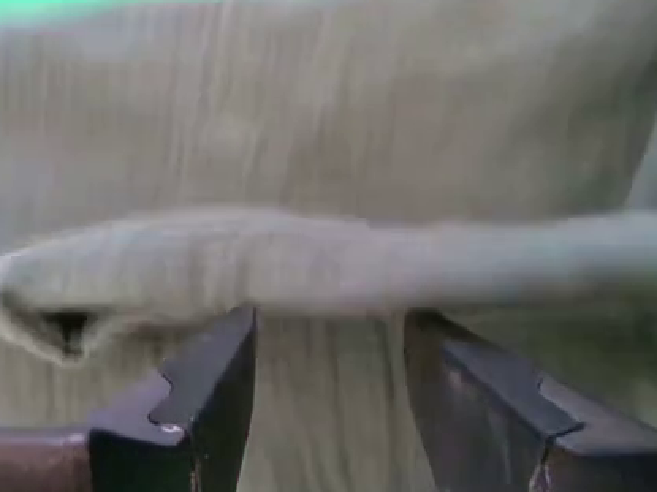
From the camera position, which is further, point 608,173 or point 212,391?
point 608,173

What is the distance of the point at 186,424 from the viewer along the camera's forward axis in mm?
58

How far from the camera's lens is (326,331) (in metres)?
0.132

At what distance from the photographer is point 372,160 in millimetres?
137

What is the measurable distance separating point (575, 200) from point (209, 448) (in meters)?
0.105

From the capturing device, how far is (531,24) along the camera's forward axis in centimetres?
13.3

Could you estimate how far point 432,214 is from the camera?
0.135 m

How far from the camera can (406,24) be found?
139 millimetres

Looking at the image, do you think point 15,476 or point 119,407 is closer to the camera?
point 15,476

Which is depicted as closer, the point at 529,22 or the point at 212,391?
the point at 212,391

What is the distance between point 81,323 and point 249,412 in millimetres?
64

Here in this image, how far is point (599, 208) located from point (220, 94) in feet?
0.336

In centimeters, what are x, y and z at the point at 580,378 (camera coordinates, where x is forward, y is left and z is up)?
(12.3, -5.6, -3.0)

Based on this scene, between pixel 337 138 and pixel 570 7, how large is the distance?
6.4 centimetres

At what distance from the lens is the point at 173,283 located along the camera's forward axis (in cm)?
11.9

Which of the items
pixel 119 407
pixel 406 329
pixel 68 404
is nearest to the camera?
pixel 119 407

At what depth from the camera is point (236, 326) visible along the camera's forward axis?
92 mm

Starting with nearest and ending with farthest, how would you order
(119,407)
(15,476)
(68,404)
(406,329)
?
(15,476)
(119,407)
(406,329)
(68,404)

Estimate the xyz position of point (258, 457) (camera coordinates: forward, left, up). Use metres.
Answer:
(0.133, 0.018, -0.055)

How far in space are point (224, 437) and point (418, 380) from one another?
4.0 cm

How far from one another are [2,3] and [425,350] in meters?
0.232

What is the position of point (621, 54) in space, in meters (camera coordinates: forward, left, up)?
(0.130, -0.069, 0.046)

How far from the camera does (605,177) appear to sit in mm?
131
